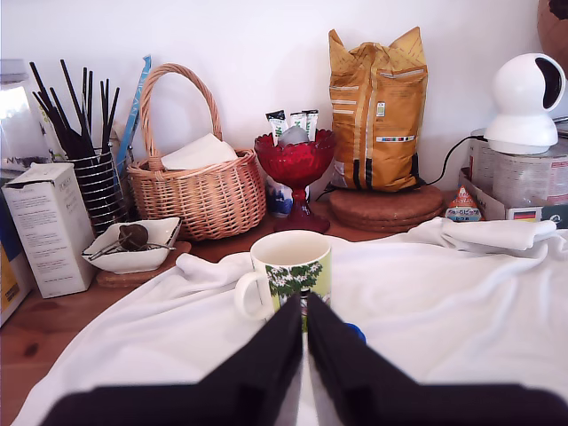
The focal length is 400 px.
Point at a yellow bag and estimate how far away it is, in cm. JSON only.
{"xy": [377, 84], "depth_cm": 63.0}
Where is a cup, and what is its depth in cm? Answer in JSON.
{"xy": [277, 257], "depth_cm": 44.0}
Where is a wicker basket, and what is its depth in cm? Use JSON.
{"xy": [217, 200], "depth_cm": 61.7}
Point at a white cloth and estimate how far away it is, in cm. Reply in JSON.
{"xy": [456, 312], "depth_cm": 38.8}
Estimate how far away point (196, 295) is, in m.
0.47
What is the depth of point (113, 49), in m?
0.68
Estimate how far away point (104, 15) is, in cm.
66.5
